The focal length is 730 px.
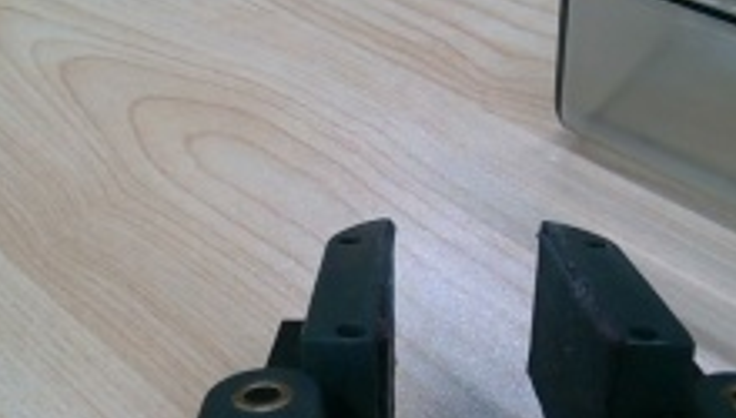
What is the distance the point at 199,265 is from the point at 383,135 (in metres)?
0.049

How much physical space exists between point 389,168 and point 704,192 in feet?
0.207

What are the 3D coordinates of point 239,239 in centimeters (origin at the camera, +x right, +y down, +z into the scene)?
(-2.6, 0.6, 14.8)

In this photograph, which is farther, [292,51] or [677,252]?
[292,51]

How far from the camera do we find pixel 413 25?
0.186 m

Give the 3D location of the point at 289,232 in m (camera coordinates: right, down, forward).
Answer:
(-0.016, 0.005, 0.147)

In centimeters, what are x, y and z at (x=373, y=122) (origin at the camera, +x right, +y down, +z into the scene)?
(0.1, -1.9, 16.5)

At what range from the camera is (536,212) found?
0.142 metres

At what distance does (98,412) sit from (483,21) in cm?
12.5

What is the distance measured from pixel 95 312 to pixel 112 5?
0.345 feet

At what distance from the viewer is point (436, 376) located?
0.401 feet

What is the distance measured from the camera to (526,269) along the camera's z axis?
13.4 centimetres

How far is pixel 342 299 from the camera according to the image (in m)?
0.080

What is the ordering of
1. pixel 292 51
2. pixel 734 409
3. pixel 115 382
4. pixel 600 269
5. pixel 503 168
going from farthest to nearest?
pixel 292 51 → pixel 503 168 → pixel 115 382 → pixel 600 269 → pixel 734 409

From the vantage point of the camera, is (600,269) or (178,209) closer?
(600,269)

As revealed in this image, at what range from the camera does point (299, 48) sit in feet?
0.609

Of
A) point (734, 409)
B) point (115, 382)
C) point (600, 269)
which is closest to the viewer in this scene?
point (734, 409)

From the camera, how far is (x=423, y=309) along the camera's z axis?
0.131 meters

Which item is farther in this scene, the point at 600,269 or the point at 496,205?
the point at 496,205

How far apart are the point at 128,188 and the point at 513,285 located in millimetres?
86

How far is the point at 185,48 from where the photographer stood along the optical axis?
19.3 centimetres

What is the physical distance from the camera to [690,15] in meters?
0.105

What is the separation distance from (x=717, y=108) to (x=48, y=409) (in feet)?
0.409
